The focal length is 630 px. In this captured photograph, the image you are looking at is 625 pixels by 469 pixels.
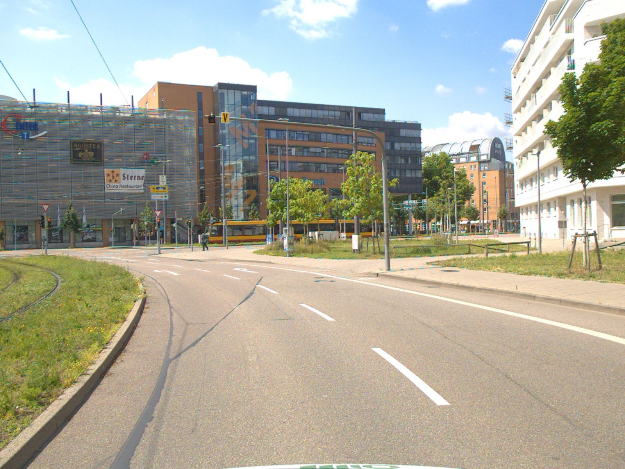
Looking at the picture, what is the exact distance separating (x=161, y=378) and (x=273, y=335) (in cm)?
330

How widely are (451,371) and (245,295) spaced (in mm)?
10531

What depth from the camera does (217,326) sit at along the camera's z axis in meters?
11.1

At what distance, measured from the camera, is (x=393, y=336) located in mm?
9779

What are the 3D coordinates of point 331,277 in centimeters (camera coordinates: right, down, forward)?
(74, 158, 2450)

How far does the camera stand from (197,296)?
17.0 m

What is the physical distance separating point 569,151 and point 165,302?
12.5 m

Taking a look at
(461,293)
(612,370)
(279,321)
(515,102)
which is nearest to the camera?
(612,370)

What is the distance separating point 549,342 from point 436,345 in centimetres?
158

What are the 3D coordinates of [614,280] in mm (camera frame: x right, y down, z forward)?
(7734, 1133, 16111)

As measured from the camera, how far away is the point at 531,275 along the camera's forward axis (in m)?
19.7

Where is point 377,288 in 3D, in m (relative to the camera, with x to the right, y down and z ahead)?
(1.97, 1.55, 19.04)

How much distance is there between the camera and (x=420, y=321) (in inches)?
457

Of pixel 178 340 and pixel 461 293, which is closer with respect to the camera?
pixel 178 340

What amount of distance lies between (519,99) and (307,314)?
66813 millimetres

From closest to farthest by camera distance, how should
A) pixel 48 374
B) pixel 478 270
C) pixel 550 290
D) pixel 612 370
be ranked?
pixel 48 374 → pixel 612 370 → pixel 550 290 → pixel 478 270

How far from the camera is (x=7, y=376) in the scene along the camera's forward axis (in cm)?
611

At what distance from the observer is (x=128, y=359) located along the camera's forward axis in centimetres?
821

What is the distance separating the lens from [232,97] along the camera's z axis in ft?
76.2

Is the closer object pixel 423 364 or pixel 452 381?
pixel 452 381

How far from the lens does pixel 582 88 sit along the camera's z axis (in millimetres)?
19387

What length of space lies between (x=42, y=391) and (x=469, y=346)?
5.48 metres
